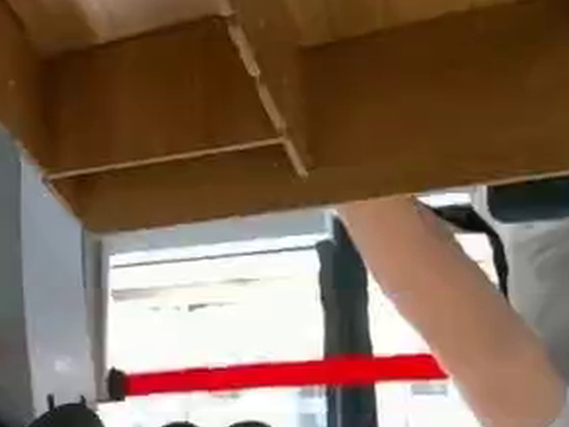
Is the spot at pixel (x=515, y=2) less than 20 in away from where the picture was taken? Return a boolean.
true

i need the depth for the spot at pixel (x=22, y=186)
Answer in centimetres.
Depth: 132.9 cm.

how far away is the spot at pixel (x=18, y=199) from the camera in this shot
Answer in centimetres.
Maybe 131.2 cm.

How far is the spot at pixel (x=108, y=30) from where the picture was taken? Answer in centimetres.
It's about 31.9 cm away.

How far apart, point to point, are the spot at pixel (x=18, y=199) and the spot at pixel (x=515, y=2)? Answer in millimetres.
Close to 1125 mm.

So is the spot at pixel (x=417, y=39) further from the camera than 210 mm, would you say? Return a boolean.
true

